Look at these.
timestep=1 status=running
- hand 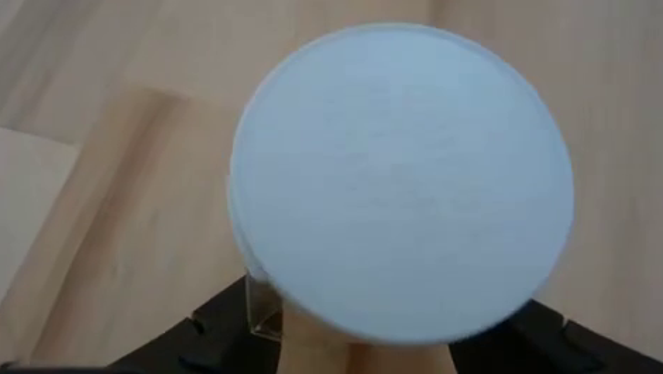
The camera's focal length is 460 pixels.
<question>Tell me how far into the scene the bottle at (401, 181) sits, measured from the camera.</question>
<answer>about 0.062 m</answer>
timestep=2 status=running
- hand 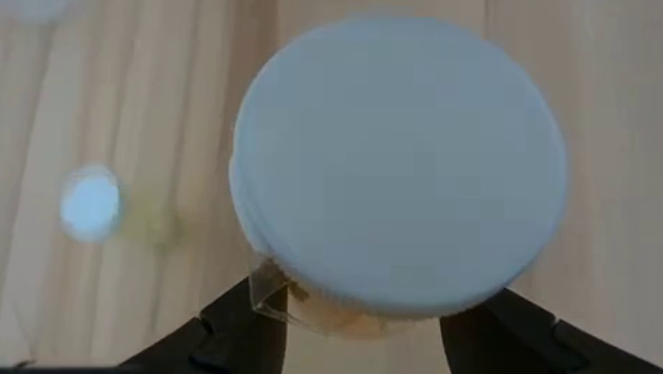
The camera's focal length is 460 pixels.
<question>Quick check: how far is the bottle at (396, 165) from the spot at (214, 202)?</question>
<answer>about 0.192 m</answer>
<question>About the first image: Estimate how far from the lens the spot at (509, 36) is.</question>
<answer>about 0.173 m</answer>
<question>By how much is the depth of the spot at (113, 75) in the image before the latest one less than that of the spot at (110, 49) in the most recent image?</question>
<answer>0.120 m</answer>
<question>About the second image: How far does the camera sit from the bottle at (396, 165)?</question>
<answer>about 0.064 m</answer>
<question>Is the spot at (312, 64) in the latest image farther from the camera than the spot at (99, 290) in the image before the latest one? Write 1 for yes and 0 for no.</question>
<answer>0</answer>
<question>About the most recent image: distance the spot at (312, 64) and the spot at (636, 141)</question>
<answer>about 0.214 m</answer>
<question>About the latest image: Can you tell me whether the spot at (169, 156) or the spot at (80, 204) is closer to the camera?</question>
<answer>the spot at (80, 204)</answer>
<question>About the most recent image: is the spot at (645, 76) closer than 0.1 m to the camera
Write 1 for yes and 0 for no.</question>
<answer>0</answer>
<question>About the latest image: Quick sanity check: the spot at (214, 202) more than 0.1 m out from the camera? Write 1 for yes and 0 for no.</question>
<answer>1</answer>
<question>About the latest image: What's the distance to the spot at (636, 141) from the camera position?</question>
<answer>about 0.221 m</answer>
